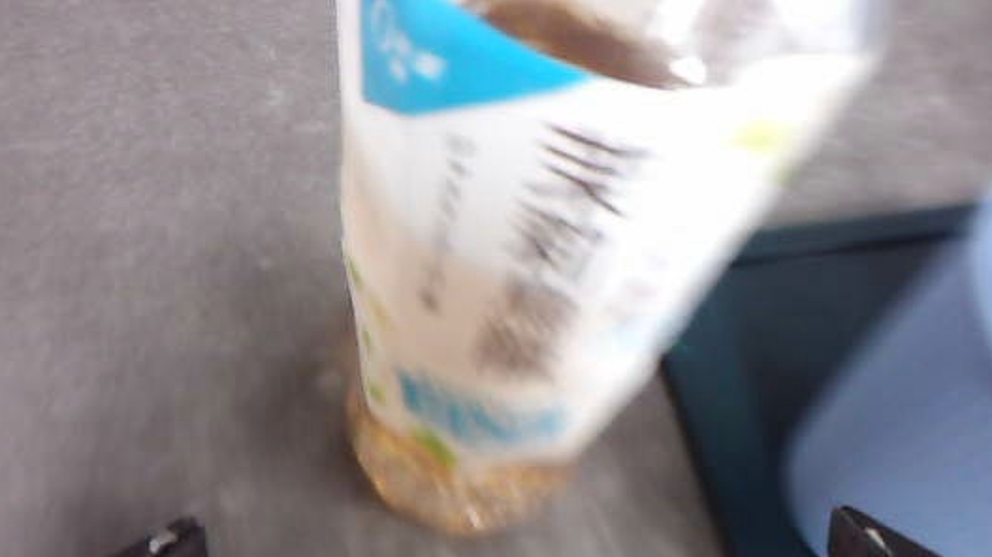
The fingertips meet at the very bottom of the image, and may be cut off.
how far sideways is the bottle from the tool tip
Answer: 0.002 metres to the left.
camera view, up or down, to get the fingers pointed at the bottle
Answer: Up.
